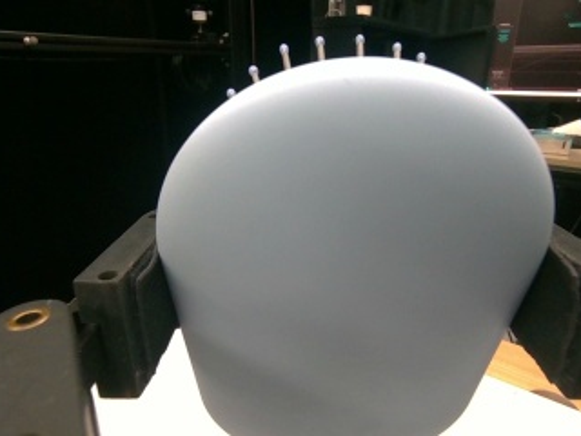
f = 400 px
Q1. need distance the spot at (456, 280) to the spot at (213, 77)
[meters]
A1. 1.539 m.

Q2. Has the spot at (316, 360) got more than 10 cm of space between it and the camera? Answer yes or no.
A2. No.

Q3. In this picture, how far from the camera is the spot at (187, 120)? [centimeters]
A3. 146.4 cm.

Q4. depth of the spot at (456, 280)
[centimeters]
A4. 7.2 cm.

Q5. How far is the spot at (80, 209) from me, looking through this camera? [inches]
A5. 47.7 in.

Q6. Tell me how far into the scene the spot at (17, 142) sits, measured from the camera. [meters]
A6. 1.037 m.

